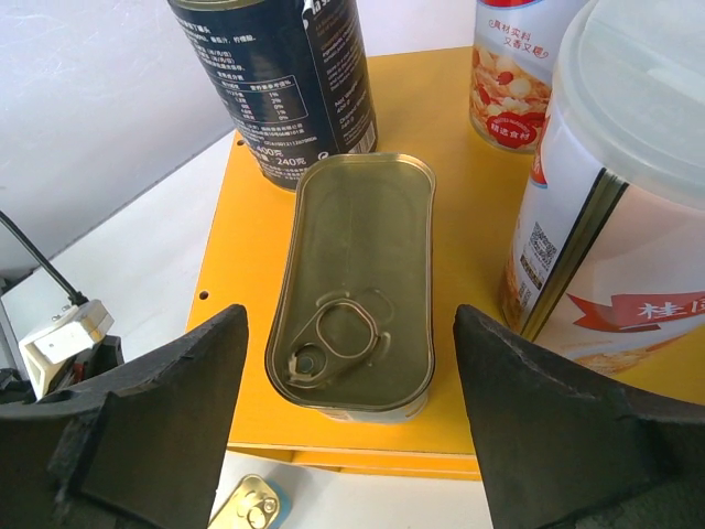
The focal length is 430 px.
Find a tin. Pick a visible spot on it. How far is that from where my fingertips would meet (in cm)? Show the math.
Where the fingertips would meet: at (350, 313), depth ≈ 14.9 cm
Tin: at (348, 346), depth ≈ 14.3 cm
Forward = object depth − fingertip depth = 14.3 − 14.9 = -0.6 cm
Right of the fingertips ≈ -0.1 cm
Down from the fingertips ≈ 1.0 cm
Distance = √(forward² + right² + down²) = √((-0.6)² + (-0.1)² + 1.0²) = 1.2 cm
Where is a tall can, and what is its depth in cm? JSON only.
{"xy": [284, 63], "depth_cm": 16.5}
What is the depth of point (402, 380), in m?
0.14
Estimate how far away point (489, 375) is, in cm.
11.0
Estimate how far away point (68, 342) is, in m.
0.31
